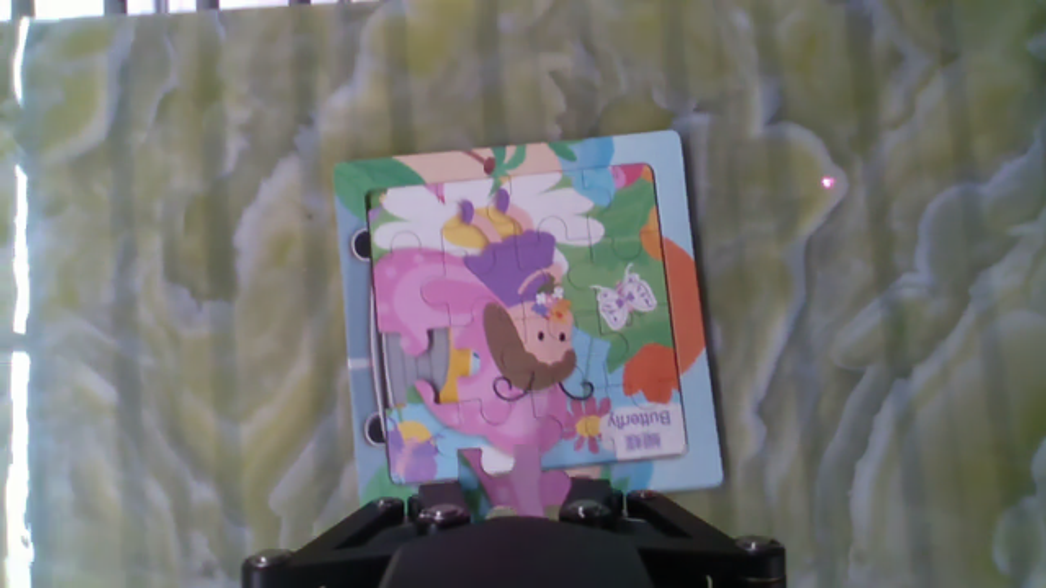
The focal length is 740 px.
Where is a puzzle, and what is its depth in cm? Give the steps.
Position in the image: (535, 353)
Edges: (368, 338), (700, 307)
Span in the image = √((700 - 368)² + (338 - 307)²) = 333 px
True span ≈ 13.7 cm
Distance from the camera = focal length · true span / span in the image = 740 · 13.7 / 333 = 30.4 cm
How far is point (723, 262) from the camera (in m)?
0.310
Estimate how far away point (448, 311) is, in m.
0.303
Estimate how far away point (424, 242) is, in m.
0.305
